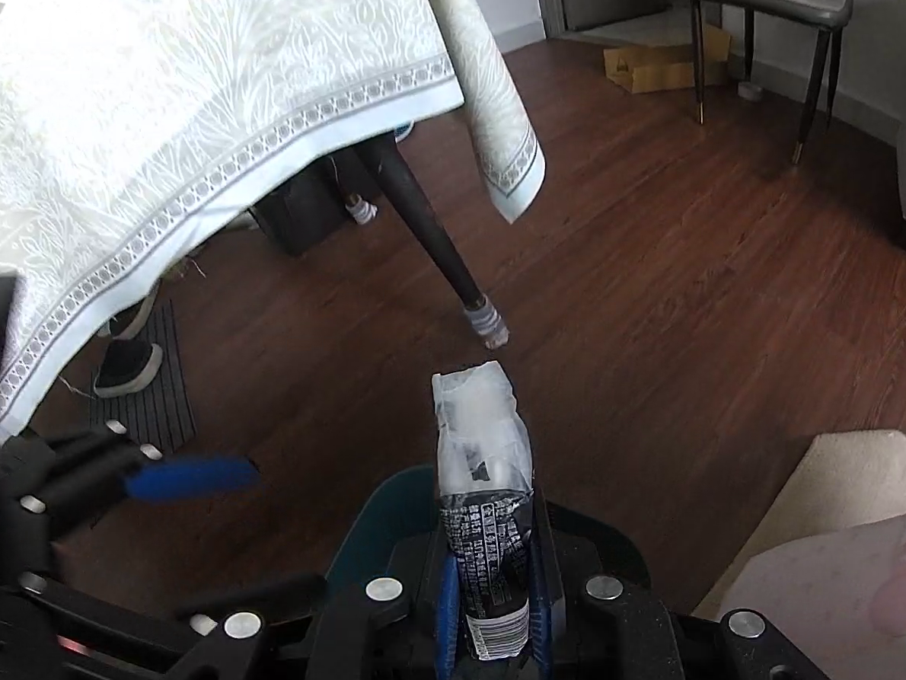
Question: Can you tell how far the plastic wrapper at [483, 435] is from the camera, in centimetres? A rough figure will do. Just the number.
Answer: 10

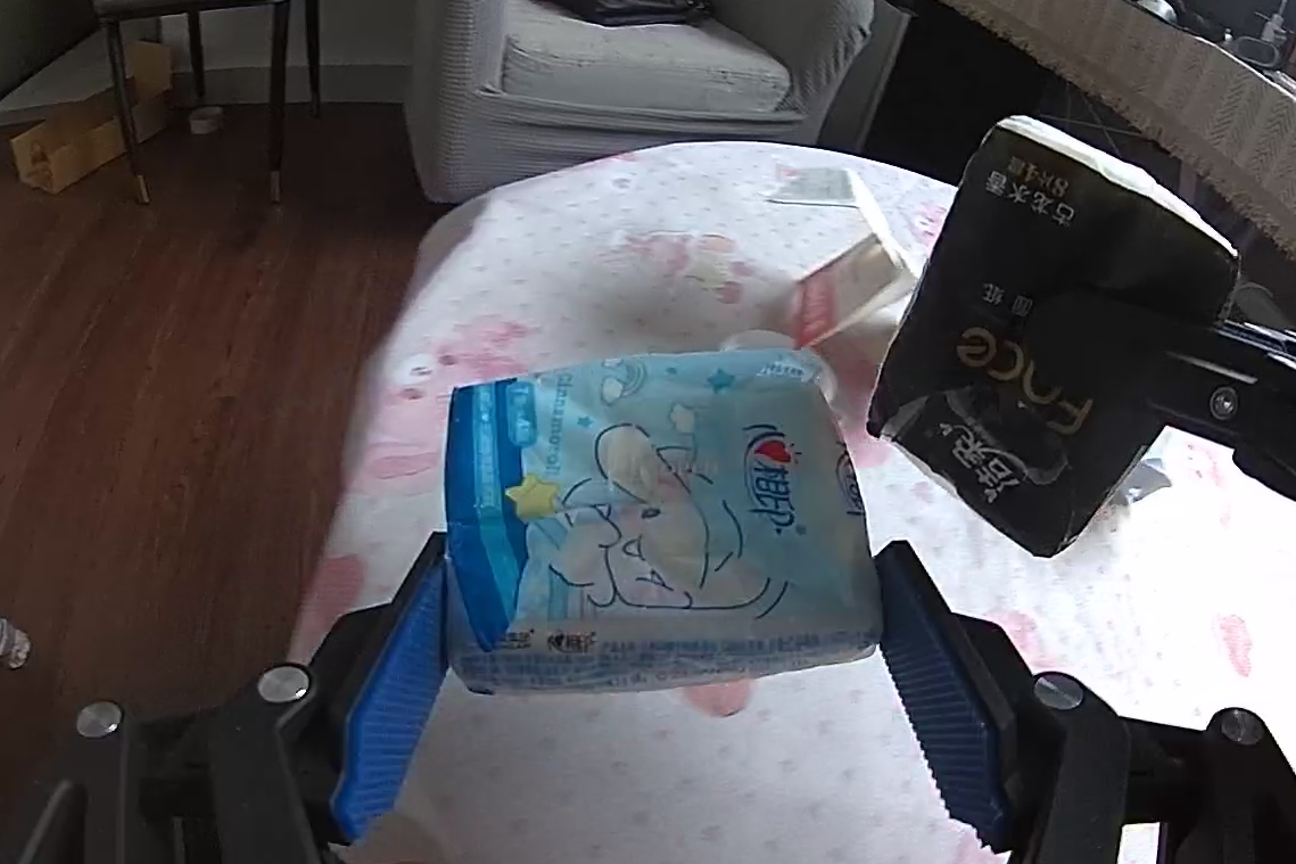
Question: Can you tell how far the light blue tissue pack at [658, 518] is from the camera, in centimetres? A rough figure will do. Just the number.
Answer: 11

